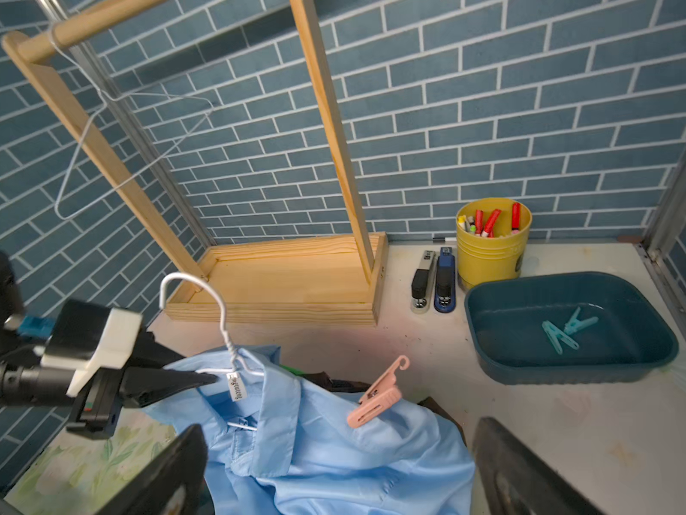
The width across the dark blue bin works out to 17.2 cm.
From where the picture was taken, the pale blue shirt is about 28.7 cm away.
Given the salmon pink clothespin and the dark blue bin, the farther one from the lens is the dark blue bin.
